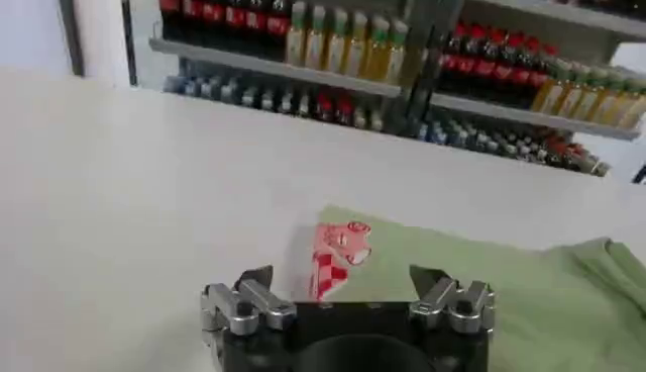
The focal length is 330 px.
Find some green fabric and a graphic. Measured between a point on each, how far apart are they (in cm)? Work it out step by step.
Green fabric: at (526, 292), depth ≈ 29.2 cm
Graphic: at (335, 260), depth ≈ 28.2 cm
Difference across the image ≈ 17.2 cm
Depth difference = 29.2 - 28.2 = 1.0 cm
Straight-line distance = sqrt(difference across the image^2 + depth difference^2) = sqrt(17.2^2 + 1.0^2) = 17.2 cm
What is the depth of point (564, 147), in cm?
140.0
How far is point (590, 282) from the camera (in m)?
0.33
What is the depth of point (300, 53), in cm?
115.8
